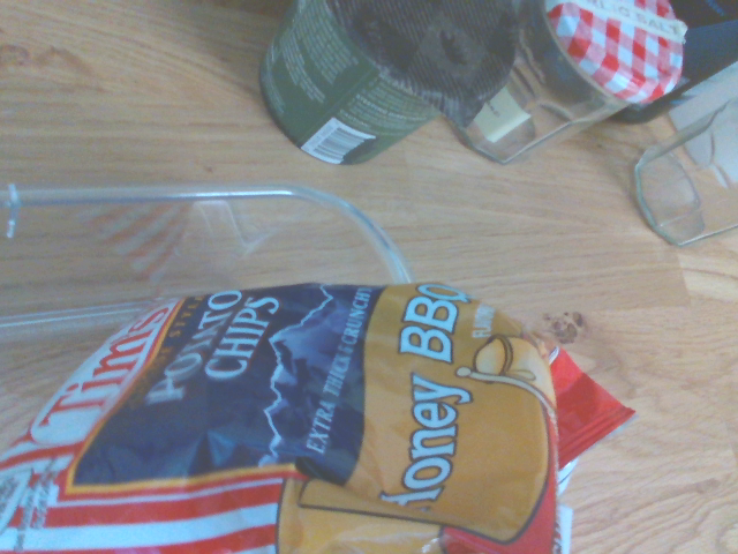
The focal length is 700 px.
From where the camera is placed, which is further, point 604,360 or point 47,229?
point 604,360

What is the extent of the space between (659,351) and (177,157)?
0.300 meters

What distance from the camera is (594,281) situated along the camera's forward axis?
412 millimetres

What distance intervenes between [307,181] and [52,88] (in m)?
0.111

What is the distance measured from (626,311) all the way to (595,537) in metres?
0.136

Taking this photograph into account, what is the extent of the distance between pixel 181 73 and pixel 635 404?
0.295 metres

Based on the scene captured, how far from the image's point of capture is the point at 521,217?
0.394m

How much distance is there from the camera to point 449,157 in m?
0.378

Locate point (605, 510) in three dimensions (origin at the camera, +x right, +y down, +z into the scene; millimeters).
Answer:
(118, 121, 355)

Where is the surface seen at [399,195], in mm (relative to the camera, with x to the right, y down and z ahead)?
(15, -38, 351)

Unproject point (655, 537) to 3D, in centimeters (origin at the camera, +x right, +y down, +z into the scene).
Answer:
(14.8, 13.9, 36.7)

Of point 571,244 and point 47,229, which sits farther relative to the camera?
point 571,244

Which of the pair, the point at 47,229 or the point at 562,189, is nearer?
the point at 47,229

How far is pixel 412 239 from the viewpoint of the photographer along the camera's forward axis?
0.347m

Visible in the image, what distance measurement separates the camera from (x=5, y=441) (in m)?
0.231

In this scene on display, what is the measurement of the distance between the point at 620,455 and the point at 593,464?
22 millimetres

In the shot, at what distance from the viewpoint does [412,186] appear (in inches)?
14.07

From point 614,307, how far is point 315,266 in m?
0.198

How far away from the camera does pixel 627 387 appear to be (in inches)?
15.63

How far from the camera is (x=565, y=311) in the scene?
1.285 feet

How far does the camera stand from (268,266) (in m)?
0.299
